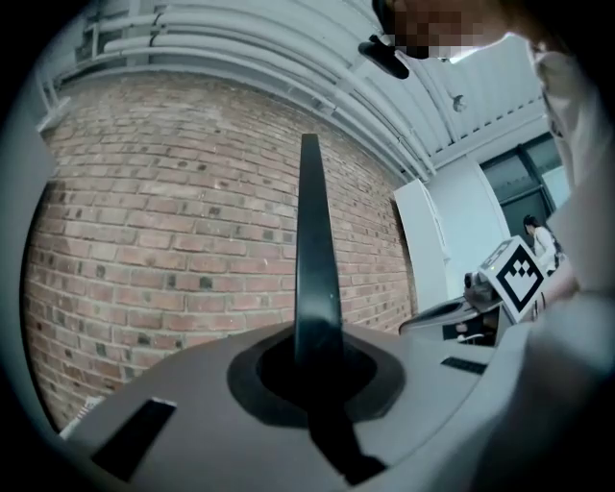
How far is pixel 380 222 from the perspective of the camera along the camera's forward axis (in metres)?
1.016

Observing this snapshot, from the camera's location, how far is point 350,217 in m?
0.823

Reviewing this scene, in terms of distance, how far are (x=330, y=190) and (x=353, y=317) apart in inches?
26.97

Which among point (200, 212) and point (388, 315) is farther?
point (388, 315)

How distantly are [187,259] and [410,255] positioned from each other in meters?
1.372

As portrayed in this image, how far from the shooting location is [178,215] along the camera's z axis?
37.5 cm

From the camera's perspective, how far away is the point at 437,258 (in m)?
0.847

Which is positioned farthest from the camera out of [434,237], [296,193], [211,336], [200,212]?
[434,237]

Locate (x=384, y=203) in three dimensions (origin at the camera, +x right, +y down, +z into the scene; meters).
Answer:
(0.685, -0.379, 1.166)

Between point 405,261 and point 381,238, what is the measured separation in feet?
1.331

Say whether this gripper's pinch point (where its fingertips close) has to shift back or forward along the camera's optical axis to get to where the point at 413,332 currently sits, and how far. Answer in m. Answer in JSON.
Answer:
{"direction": "forward", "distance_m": 0.037}

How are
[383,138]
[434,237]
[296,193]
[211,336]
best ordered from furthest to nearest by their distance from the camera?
1. [383,138]
2. [434,237]
3. [296,193]
4. [211,336]

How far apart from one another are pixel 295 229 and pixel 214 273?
347 mm

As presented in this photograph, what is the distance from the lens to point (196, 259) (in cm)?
38.0

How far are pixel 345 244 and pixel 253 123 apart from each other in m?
0.845

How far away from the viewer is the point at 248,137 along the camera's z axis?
595 millimetres

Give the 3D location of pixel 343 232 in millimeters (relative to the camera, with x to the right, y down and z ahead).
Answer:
(193, -75, 757)

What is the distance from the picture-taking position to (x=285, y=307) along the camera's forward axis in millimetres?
490

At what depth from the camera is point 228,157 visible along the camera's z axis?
51.7 centimetres

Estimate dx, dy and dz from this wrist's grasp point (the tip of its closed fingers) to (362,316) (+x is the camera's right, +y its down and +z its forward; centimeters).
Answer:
(27.5, 30.7, 56.1)

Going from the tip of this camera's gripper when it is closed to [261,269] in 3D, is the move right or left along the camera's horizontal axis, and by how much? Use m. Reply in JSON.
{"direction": "left", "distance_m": 0.165}

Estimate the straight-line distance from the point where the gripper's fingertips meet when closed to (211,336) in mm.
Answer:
429

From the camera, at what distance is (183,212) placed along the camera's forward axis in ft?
1.264

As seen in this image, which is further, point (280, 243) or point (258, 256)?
point (280, 243)

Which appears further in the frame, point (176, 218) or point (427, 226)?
point (427, 226)

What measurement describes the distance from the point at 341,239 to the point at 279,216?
342mm

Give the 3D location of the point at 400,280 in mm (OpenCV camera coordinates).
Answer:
(701, 258, 972)
